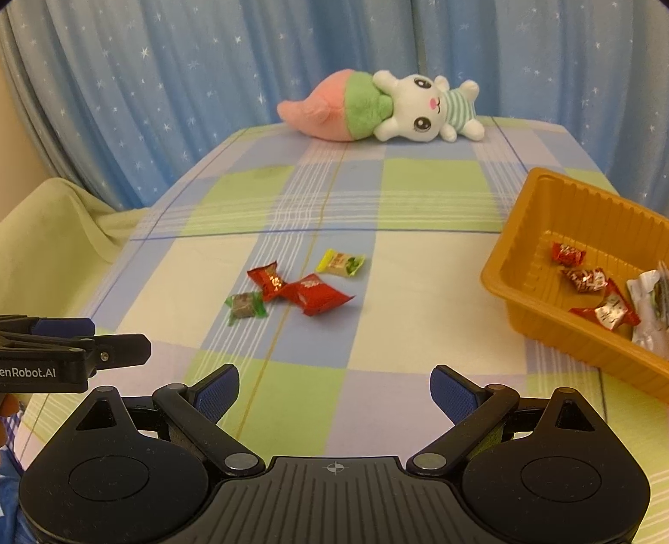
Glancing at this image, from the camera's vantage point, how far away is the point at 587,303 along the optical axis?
0.239m

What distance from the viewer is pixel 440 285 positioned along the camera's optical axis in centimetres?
29.5

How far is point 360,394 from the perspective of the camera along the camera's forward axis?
0.235 metres

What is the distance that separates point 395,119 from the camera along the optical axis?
19.43 inches

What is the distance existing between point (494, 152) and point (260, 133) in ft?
1.689

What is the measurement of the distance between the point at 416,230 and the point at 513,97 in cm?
52.7

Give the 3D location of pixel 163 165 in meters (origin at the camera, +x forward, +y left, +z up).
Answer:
(0.997, 0.605, 0.388)

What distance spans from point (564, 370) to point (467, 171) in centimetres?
31.4

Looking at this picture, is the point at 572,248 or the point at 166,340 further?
the point at 166,340

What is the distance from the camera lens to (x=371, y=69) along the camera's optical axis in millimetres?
606

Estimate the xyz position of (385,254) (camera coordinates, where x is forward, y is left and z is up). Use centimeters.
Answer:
(33.7, -5.3, 1.9)

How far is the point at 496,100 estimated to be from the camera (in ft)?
2.023

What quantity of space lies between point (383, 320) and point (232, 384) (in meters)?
0.186

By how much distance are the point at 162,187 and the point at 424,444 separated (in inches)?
48.31

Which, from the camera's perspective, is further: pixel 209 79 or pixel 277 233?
pixel 209 79

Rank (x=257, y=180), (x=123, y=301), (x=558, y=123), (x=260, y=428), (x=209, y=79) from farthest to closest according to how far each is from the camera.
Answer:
(x=209, y=79)
(x=558, y=123)
(x=257, y=180)
(x=123, y=301)
(x=260, y=428)

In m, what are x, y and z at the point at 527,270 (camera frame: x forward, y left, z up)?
(0.279, -0.190, 0.004)

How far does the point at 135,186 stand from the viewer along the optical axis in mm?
1064

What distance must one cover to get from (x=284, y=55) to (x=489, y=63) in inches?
18.99

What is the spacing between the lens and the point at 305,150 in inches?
22.52

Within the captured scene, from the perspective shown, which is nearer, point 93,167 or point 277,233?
point 277,233

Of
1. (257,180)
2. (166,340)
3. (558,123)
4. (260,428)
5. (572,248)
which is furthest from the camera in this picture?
(558,123)

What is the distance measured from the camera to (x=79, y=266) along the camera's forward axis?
1015 millimetres
